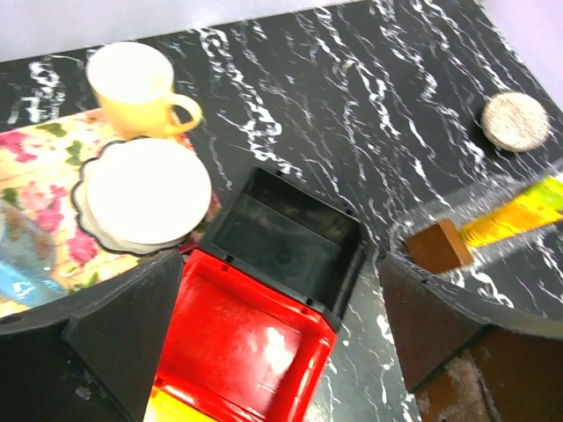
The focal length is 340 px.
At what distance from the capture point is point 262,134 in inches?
19.23

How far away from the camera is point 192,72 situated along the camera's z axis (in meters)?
0.498

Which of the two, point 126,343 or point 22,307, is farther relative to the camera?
point 22,307

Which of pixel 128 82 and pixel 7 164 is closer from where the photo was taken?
pixel 128 82

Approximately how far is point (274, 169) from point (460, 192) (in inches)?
12.74

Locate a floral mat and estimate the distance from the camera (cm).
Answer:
[60,204], 38.6 cm

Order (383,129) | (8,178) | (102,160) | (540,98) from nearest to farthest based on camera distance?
(102,160)
(8,178)
(383,129)
(540,98)

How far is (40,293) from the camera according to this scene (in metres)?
0.276

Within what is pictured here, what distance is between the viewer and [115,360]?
91 mm

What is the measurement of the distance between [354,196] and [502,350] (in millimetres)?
428

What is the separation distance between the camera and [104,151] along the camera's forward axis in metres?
0.366

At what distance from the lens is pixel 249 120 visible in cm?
49.2

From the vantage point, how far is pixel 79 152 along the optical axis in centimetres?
41.4

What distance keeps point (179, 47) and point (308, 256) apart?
0.362m

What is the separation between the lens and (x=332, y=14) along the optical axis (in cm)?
61.2

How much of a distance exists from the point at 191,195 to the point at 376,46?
46.2 cm

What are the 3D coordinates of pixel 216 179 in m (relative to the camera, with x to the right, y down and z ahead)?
(-0.086, -0.045, 0.448)

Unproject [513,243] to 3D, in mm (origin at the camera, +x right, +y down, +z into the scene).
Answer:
(355, 46, 523)
